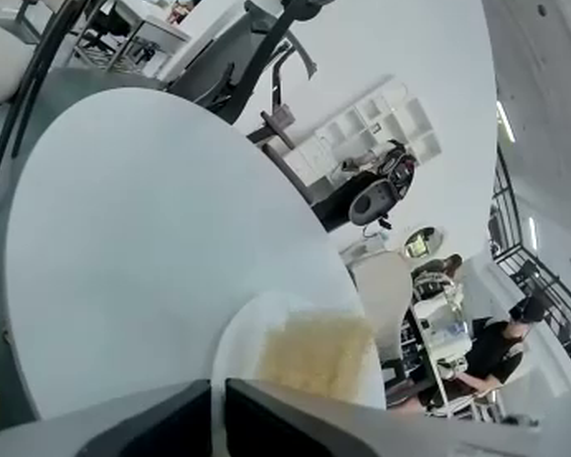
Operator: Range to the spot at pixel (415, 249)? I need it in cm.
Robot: Around 318.5 centimeters.
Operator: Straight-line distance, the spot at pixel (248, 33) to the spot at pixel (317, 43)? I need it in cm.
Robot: Looks like 131.0 centimeters.
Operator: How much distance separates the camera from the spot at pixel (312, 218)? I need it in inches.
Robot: Maybe 17.8 inches.
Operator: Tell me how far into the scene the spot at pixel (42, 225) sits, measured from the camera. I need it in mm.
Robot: About 72 millimeters.
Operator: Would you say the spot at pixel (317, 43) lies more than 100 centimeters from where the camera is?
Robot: yes
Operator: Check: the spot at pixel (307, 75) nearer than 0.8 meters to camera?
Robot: no
